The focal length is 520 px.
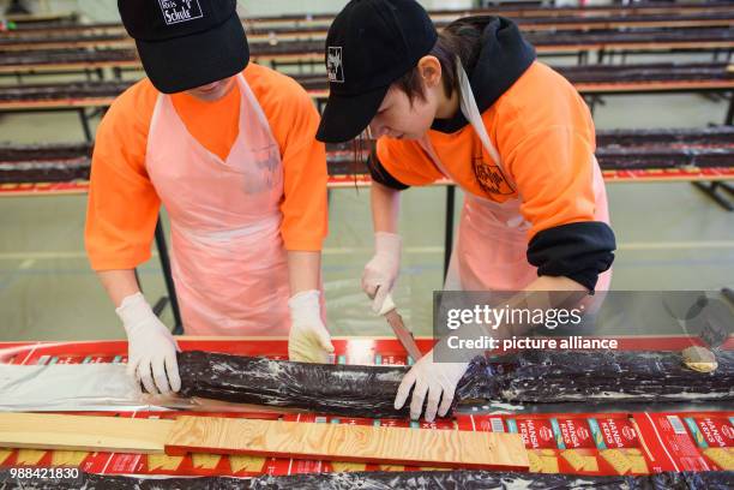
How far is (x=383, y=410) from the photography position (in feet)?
3.95

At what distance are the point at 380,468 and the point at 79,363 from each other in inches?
35.2

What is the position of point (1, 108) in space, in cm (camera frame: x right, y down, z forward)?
(-294, -109, 414)

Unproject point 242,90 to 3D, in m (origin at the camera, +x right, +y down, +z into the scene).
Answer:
(-0.31, -0.38, 1.28)

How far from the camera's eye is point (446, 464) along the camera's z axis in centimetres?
108

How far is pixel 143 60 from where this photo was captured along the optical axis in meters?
1.04

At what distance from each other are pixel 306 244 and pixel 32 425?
771 mm

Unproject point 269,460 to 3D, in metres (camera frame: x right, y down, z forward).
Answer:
(-0.21, 0.47, 1.11)

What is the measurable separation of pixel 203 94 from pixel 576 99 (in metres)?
0.85

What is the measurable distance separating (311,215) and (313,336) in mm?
326

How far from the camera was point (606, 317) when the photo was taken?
182 cm

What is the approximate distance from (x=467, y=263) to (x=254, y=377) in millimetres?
800

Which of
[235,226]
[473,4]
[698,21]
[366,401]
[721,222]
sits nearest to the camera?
[366,401]

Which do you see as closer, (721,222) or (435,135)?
(435,135)

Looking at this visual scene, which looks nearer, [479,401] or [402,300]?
[479,401]

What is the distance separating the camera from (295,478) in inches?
41.1

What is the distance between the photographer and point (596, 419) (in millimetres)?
1176

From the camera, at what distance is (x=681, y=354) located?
49.5 inches

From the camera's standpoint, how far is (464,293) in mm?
1719

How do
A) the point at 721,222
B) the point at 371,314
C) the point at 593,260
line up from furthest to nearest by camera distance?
the point at 721,222 > the point at 371,314 > the point at 593,260

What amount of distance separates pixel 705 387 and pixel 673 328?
248mm

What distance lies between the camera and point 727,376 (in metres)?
1.21
